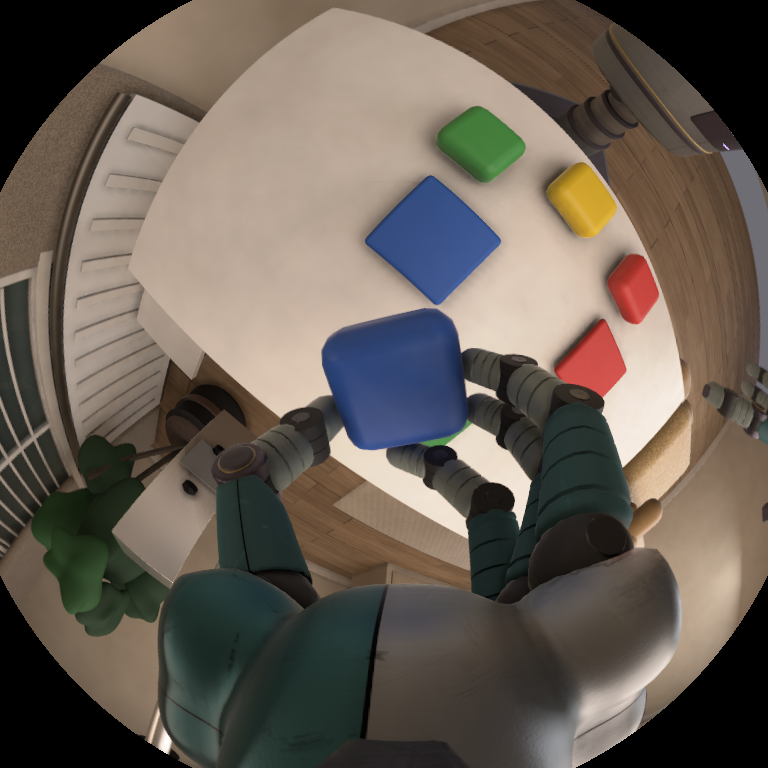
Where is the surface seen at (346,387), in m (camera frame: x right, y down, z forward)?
(-0.024, 0.002, 0.165)

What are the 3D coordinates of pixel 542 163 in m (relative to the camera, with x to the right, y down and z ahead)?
(0.231, -0.321, 0.227)

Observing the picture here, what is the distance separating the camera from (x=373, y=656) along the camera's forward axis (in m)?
0.020

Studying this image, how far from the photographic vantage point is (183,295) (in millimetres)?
348

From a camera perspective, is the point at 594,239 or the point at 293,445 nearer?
the point at 293,445

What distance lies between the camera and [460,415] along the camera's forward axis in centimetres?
17.2

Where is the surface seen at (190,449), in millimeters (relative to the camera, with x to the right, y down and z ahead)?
(-492, 166, 515)

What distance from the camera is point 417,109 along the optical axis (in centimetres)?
21.3

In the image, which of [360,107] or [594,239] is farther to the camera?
[594,239]

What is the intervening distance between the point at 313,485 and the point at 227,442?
1.141 m

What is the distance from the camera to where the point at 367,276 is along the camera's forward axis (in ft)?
1.075

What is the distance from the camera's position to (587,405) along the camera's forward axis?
88mm

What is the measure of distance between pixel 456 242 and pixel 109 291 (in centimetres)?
105.4

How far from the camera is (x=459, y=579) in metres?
2.187

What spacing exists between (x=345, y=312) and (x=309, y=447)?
24.2 cm

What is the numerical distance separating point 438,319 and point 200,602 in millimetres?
166

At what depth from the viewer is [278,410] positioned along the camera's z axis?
42.8cm

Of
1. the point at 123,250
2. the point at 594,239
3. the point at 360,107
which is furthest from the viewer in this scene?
the point at 123,250

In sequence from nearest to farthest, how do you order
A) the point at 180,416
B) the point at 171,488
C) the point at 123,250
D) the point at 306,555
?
the point at 171,488
the point at 123,250
the point at 180,416
the point at 306,555

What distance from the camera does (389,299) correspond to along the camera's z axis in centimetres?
33.9

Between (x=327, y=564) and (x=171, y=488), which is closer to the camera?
(x=171, y=488)

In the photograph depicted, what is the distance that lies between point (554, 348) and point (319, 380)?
14.87 inches

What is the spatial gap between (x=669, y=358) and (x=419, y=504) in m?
0.663
